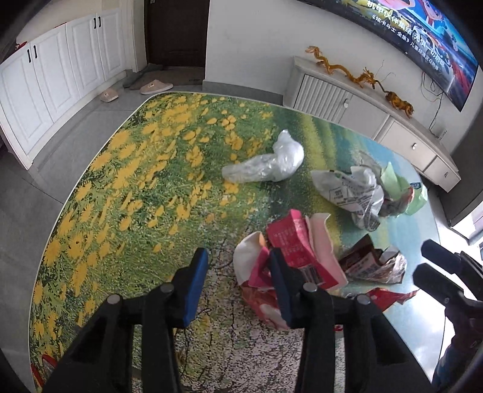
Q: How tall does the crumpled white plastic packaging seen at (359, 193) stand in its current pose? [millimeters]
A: 50 millimeters
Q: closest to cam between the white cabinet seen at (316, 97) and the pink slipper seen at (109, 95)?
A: The white cabinet
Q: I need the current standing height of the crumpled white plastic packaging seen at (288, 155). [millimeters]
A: 33 millimeters
